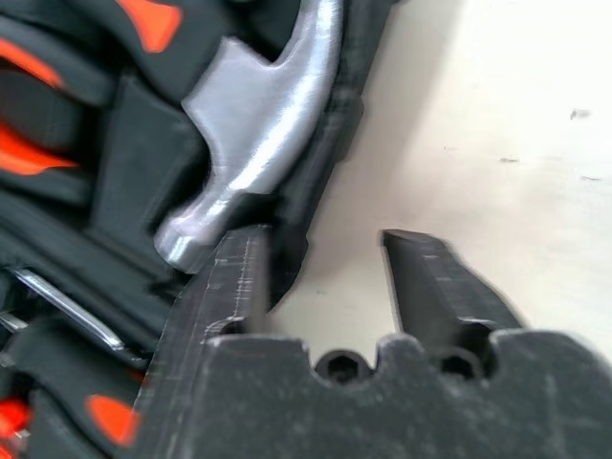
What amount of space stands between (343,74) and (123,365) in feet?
0.382

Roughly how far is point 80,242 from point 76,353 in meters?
0.041

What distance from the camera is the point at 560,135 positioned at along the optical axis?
0.371ft

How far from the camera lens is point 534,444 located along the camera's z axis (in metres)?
0.043

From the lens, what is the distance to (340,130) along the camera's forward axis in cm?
10.1

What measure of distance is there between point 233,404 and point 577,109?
124 mm

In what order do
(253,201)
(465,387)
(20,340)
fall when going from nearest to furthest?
(465,387)
(253,201)
(20,340)

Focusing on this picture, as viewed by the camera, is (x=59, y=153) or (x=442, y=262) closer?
(x=442, y=262)

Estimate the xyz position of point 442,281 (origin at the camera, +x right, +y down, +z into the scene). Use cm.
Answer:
(2.8, 1.1, 7.3)

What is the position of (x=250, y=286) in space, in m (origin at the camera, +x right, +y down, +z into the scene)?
(-0.009, 0.011, 0.069)

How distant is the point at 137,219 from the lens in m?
0.117

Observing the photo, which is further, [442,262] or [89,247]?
[89,247]

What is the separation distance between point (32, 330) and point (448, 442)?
0.495ft

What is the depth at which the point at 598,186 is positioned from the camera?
11.2 centimetres

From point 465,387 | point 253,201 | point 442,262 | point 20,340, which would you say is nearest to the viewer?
point 465,387

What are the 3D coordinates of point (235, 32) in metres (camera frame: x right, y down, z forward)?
(-0.017, -0.050, 0.098)

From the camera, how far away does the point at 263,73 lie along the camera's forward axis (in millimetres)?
97

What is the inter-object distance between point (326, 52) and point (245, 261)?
0.055m

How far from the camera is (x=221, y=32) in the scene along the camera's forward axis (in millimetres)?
98

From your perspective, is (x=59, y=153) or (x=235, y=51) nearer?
(x=235, y=51)

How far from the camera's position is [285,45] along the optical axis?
9.7cm

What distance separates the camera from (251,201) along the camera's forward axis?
0.333 ft
